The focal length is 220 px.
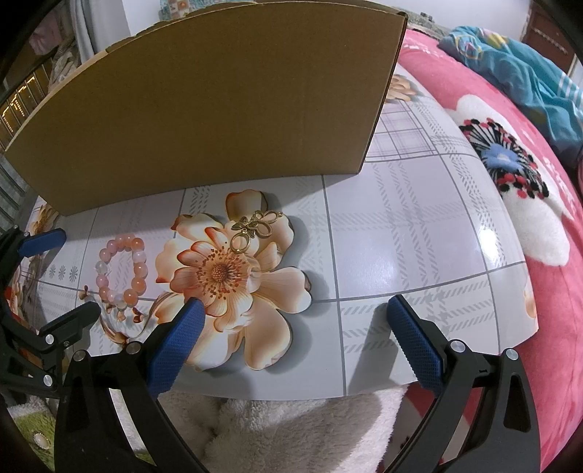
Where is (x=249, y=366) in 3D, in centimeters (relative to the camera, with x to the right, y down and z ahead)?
(-2.4, 6.5, 9.9)

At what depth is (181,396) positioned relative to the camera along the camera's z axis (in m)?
0.091

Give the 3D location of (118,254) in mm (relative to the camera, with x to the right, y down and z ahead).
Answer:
(-127, 11, 121)

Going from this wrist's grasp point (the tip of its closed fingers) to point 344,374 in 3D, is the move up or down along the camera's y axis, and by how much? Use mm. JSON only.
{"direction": "down", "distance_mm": 32}

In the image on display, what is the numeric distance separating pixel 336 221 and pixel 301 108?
6.9cm

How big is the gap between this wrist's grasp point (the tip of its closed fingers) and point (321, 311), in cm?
2.1

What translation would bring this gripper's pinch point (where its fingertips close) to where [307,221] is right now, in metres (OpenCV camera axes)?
(0.005, -0.047, 0.005)

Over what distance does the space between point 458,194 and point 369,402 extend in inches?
5.89

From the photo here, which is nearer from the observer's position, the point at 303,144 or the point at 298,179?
the point at 303,144

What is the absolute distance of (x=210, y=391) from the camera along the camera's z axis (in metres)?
0.092

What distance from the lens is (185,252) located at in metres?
0.125

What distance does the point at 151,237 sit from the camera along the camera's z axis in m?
0.129

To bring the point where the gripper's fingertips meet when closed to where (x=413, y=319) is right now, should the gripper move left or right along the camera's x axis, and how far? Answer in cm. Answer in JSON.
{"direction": "right", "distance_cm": 4.8}

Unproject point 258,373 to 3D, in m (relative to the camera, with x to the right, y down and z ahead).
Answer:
(-0.020, 0.068, 0.098)

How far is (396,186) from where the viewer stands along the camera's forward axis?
0.141 m

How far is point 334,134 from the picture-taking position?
0.115 m

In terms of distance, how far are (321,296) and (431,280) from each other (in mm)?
66

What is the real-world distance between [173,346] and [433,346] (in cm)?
9.9

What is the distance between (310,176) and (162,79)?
0.363 ft

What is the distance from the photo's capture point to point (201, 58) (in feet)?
0.203

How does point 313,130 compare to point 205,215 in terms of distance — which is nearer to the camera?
point 313,130

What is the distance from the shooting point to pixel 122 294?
111mm

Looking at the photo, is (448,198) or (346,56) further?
(448,198)

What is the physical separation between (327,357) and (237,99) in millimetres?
133

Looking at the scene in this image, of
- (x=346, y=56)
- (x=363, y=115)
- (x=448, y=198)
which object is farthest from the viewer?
(x=448, y=198)

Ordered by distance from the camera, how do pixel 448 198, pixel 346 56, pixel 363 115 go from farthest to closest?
pixel 448 198, pixel 363 115, pixel 346 56

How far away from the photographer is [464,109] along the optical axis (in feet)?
0.567
